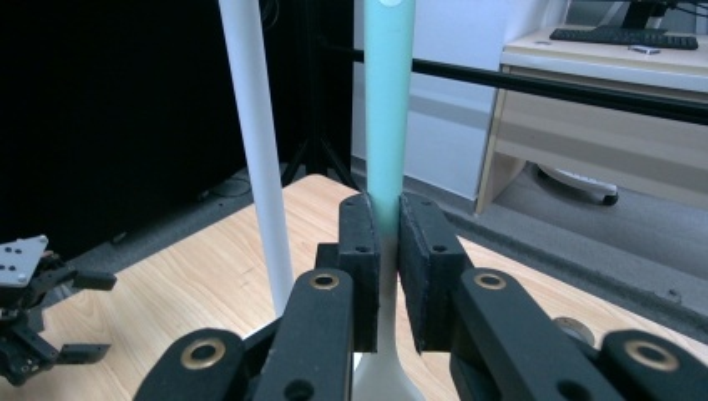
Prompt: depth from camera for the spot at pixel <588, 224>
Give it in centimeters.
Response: 161.2cm.

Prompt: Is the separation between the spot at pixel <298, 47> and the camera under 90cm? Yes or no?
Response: no

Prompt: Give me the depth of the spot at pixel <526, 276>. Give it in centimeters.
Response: Depth: 52.9cm.

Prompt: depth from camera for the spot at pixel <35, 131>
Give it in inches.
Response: Around 44.1in.

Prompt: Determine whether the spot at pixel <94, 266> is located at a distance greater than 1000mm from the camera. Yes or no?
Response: yes

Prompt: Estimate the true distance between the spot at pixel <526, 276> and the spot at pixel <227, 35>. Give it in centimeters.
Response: Around 50.9cm.

